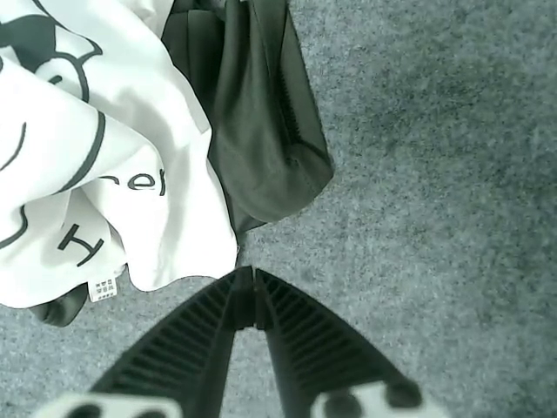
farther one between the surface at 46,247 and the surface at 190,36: surface at 190,36
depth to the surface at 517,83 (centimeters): 17.2
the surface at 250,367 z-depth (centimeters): 20.8
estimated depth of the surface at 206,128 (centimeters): 16.0
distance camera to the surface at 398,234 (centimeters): 18.7
